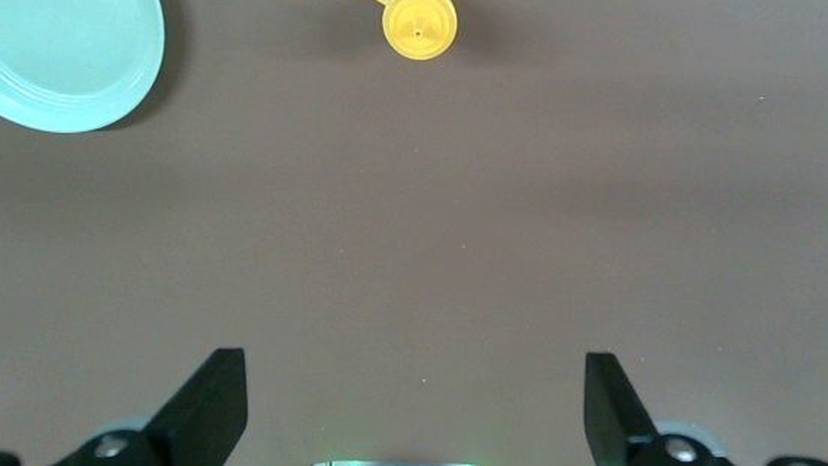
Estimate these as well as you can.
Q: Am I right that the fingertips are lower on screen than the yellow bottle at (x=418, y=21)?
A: Yes.
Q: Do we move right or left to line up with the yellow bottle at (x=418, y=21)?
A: Left.
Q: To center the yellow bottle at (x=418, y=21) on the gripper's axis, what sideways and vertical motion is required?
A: 0.013 m left / 0.120 m up.
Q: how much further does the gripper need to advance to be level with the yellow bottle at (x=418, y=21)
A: Around 0.218 m.
